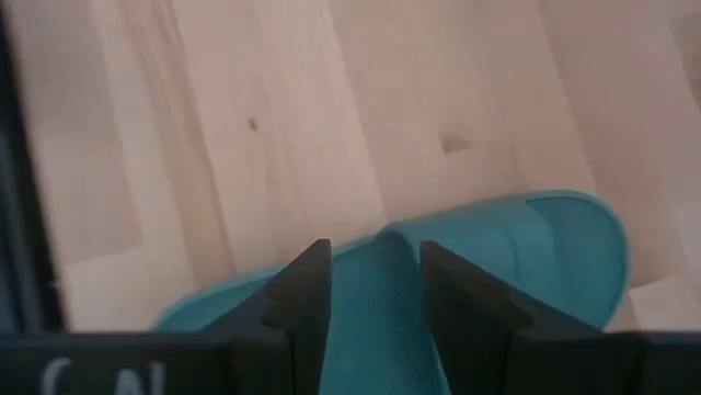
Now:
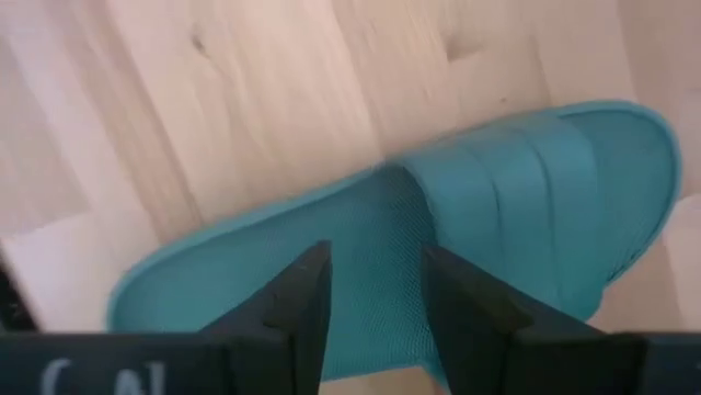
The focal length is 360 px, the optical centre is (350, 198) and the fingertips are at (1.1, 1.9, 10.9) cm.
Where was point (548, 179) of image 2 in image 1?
[515, 251]
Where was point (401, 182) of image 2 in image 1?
[399, 251]
